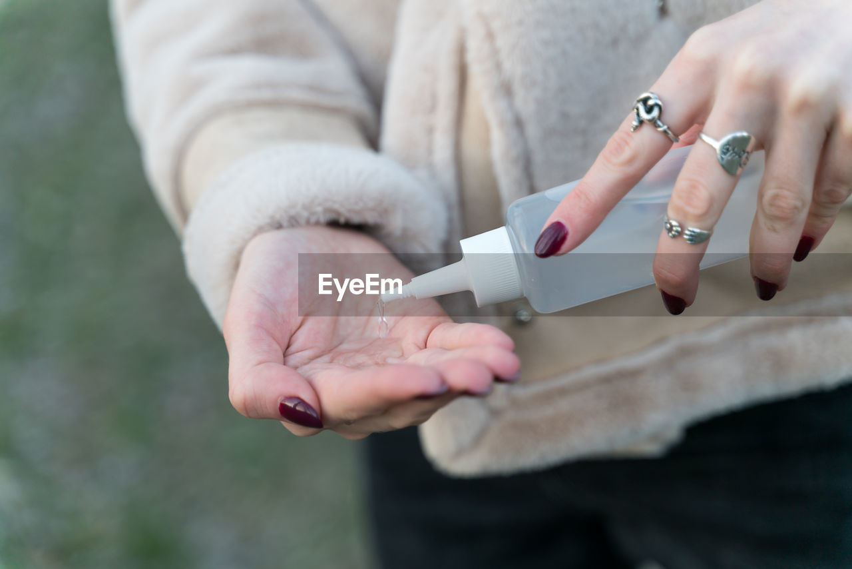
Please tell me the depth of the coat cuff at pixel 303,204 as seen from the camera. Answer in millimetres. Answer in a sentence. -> Measured from the camera, the coat cuff at pixel 303,204 is 251 millimetres away.
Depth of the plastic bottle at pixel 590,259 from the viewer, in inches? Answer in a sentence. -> Seen from the camera, the plastic bottle at pixel 590,259 lies at a depth of 9.4 inches.
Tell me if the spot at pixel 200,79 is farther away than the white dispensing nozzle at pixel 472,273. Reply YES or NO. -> YES
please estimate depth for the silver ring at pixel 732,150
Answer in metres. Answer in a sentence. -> Relative to the camera, the silver ring at pixel 732,150 sits at a depth of 0.194 metres.
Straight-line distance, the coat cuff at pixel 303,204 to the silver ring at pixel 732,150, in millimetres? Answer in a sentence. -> The distance from the coat cuff at pixel 303,204 to the silver ring at pixel 732,150 is 148 millimetres.
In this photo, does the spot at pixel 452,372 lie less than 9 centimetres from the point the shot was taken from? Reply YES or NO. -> NO
